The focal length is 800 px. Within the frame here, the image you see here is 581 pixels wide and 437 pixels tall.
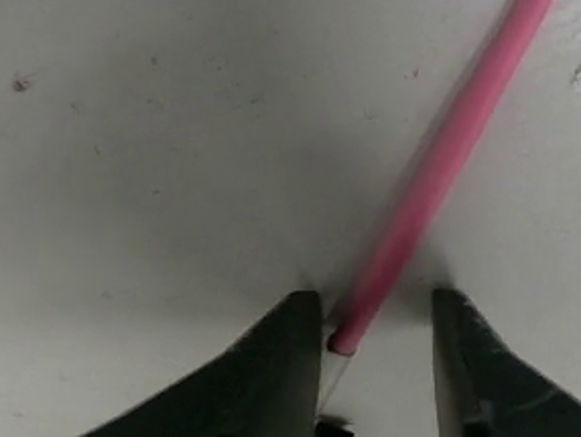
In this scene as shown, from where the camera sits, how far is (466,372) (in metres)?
0.097

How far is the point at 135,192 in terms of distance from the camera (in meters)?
0.138

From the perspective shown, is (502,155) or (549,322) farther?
(549,322)

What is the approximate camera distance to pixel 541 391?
9.0 cm

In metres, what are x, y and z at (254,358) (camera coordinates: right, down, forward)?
(-0.004, 0.019, 0.107)

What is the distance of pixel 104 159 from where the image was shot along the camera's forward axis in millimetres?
134

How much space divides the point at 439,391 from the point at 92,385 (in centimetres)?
7.2

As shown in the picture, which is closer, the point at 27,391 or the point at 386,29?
the point at 386,29

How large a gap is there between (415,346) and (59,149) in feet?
0.243

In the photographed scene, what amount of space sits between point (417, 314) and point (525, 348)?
0.079 ft

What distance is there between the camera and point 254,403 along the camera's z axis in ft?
0.302

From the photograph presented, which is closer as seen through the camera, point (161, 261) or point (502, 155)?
point (502, 155)

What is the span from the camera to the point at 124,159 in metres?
0.134

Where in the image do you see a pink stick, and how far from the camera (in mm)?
(462, 125), 121 mm

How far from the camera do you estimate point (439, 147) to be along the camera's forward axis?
125 millimetres

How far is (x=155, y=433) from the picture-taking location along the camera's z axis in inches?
3.27

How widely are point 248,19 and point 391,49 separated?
2.1 centimetres

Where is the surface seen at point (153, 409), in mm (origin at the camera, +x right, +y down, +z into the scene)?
(-15, 21, 92)
